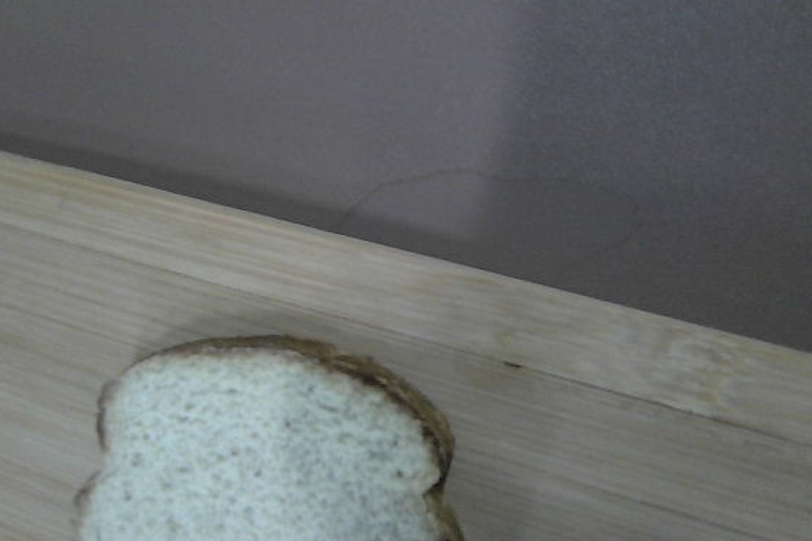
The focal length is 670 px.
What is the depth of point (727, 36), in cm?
15.8
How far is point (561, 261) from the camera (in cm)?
17.0
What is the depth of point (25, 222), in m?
0.189
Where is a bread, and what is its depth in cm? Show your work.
Position in the image: (266, 494)
Opposite edges: (88, 483), (443, 483)
Apparent size = 443 - 88 = 355 px
True size: about 9.1 cm
Distance from the camera = focal length * true size / apparent size = 670 * 9.1 / 355 = 17.2 cm
